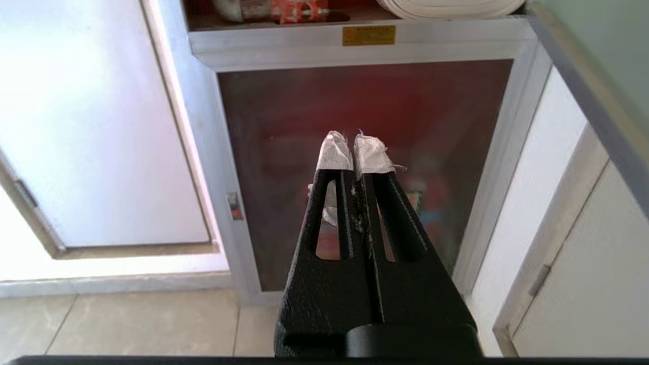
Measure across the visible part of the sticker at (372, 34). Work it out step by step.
Actual span ≈ 8.8 cm
Edge pixels: (343, 36), (394, 34)
Span in pixels = √((394 − 343)² + (36 − 34)²) = 51 px
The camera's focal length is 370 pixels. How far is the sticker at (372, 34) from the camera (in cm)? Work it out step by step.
Distance = focal length × actual span ÷ span in pixels = 370 × 8.8 ÷ 51 = 63.8 cm
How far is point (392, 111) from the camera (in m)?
0.715
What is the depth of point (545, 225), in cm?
72.5
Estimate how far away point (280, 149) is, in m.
0.761
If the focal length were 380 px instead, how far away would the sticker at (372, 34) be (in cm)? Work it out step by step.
Distance = focal length × actual span ÷ span in pixels = 380 × 8.8 ÷ 51 = 65.6 cm
